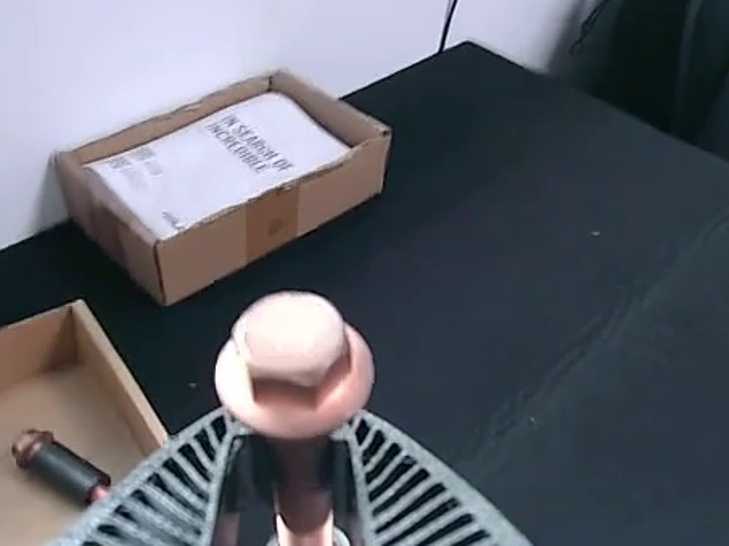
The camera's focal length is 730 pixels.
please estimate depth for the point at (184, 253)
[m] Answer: 0.439 m
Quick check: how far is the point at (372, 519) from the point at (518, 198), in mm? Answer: 464 mm
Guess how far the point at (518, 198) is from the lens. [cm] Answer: 54.0 cm
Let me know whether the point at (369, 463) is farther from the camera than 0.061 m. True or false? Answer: true
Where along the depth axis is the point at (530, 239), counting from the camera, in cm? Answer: 51.2 cm
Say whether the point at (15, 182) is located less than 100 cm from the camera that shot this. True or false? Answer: true
